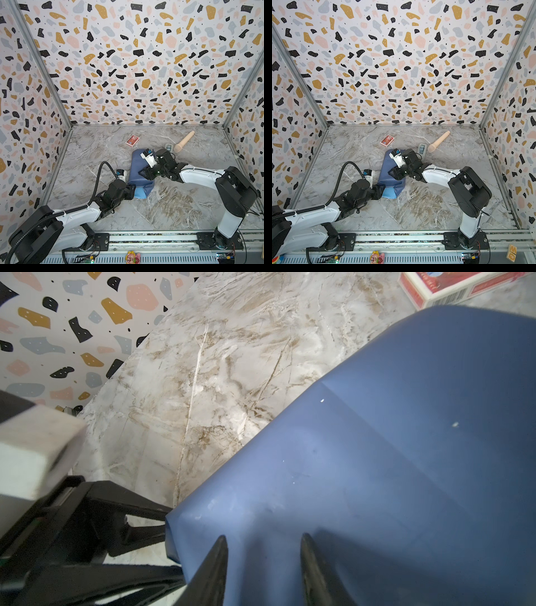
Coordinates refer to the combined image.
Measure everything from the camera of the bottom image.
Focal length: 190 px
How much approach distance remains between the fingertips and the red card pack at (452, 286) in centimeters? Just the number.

14

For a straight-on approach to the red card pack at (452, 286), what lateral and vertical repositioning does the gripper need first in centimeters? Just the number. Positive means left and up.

-17, +13

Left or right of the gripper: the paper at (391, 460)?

right

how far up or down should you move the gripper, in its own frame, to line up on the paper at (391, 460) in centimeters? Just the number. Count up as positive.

+4

